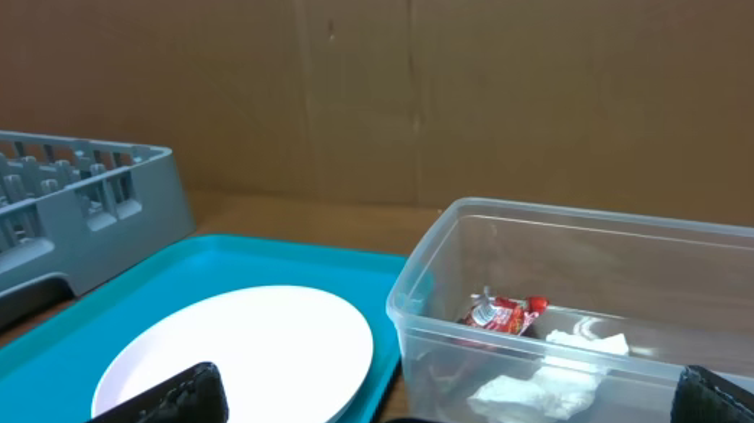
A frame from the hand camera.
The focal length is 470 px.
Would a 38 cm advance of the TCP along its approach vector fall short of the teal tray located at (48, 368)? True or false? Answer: False
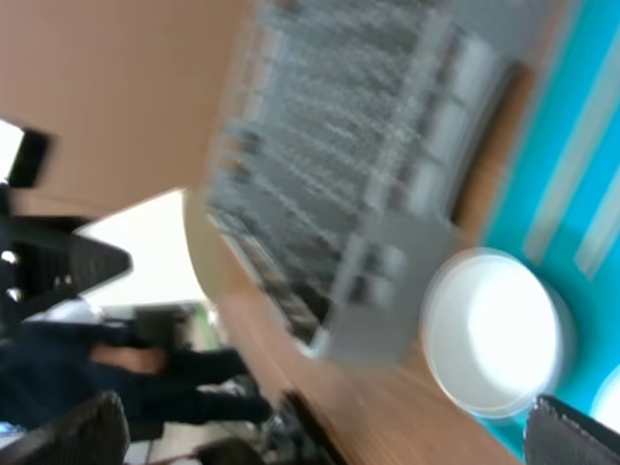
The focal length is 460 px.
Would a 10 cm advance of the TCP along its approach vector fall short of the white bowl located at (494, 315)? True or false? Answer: True
